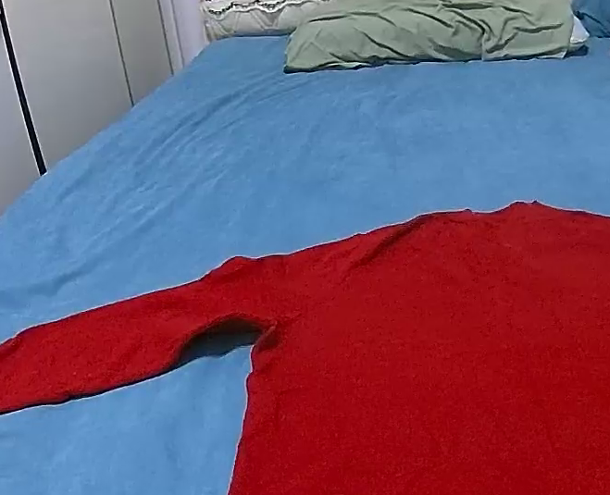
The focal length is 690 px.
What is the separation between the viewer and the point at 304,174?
848 millimetres

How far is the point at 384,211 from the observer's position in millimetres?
728

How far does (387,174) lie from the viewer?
0.82m

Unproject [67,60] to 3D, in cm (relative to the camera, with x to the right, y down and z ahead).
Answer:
(-56.3, -46.4, 153.1)

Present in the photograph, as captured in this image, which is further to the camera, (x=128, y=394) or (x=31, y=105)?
(x=31, y=105)

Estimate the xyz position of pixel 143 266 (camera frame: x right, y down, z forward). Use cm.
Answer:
(-16.6, 1.6, 69.6)

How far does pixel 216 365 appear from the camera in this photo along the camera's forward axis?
1.560 ft

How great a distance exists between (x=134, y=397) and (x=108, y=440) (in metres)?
0.04

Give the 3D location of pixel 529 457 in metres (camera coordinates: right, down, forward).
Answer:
(0.123, 0.113, 0.350)

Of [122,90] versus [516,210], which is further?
[122,90]

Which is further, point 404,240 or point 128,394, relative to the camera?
point 404,240

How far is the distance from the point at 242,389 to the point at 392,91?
2.679ft

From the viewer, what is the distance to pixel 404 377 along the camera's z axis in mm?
436

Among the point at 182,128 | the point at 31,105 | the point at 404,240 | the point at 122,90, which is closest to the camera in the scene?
the point at 404,240

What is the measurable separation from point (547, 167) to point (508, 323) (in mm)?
355

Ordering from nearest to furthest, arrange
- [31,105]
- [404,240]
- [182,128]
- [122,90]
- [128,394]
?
1. [128,394]
2. [404,240]
3. [182,128]
4. [31,105]
5. [122,90]

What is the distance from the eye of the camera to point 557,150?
0.83m

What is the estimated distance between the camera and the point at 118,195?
885mm

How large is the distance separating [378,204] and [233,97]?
585 mm

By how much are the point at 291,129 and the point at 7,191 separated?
23.99 inches

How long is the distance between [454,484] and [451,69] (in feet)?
3.44

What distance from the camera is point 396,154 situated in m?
0.88

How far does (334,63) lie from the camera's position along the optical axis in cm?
140.4
